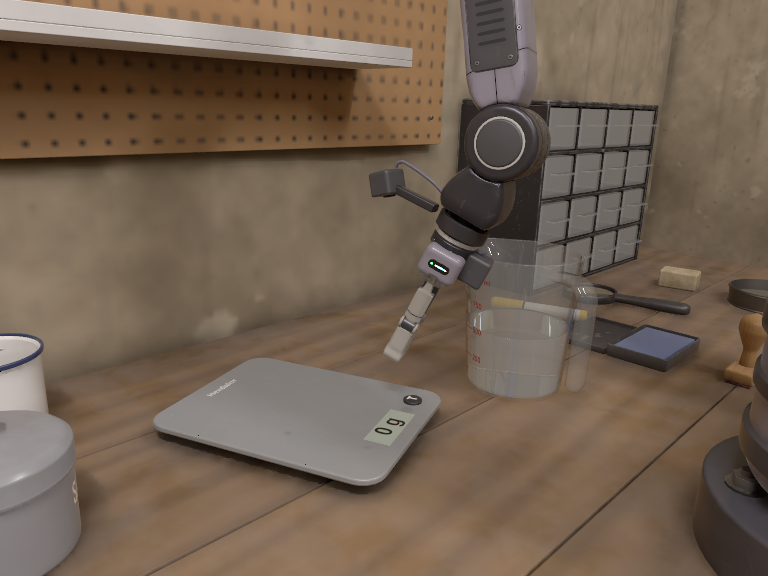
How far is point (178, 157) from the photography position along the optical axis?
701 millimetres

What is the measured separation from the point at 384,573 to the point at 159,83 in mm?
517

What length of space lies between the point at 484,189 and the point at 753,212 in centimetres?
128.3

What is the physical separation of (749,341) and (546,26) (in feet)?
2.362

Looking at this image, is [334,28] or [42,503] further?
[334,28]

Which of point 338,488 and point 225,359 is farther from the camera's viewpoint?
point 225,359

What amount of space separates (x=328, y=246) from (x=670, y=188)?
3.635ft

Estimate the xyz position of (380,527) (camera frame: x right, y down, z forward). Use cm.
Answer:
(-0.2, 16.8, 44.2)

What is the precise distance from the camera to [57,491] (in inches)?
15.31

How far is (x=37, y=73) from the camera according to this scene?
1.852ft

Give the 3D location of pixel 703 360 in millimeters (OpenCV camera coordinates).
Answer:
(386, 88, 759)

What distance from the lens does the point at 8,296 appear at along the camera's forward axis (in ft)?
1.994

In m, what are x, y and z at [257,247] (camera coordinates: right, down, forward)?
(-0.162, -0.052, 0.803)

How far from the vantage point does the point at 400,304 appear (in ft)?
3.085

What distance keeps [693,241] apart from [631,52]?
507 millimetres

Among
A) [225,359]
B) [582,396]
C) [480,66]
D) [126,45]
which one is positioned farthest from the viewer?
[225,359]

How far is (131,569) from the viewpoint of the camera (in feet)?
1.299

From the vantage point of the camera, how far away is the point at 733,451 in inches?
18.32

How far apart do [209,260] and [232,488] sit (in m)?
0.346

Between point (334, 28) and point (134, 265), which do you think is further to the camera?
point (334, 28)

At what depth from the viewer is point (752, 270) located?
1.208 metres

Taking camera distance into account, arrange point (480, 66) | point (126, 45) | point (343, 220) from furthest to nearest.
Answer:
1. point (343, 220)
2. point (126, 45)
3. point (480, 66)

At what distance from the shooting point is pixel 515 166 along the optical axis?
1.556ft
